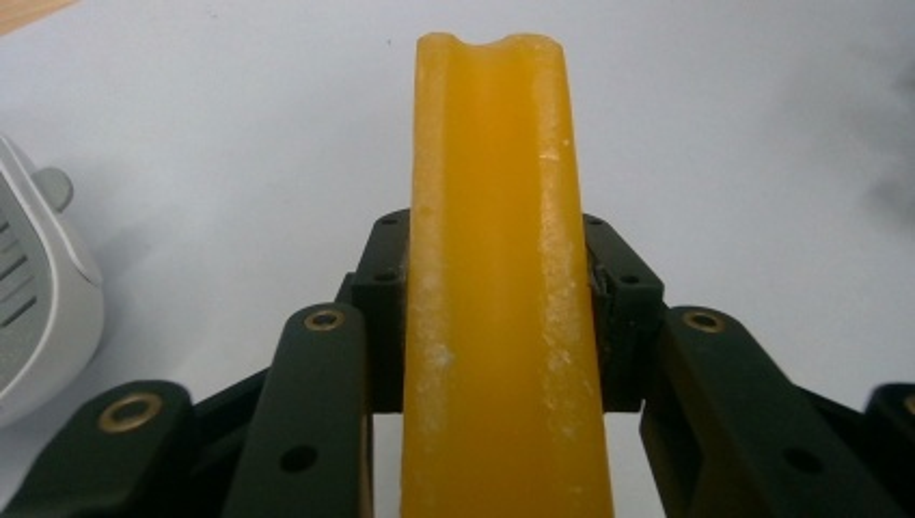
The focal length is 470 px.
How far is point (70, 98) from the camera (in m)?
0.238
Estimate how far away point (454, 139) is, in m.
0.091
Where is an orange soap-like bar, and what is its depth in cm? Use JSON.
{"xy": [503, 417], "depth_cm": 7.3}
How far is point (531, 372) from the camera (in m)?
0.075
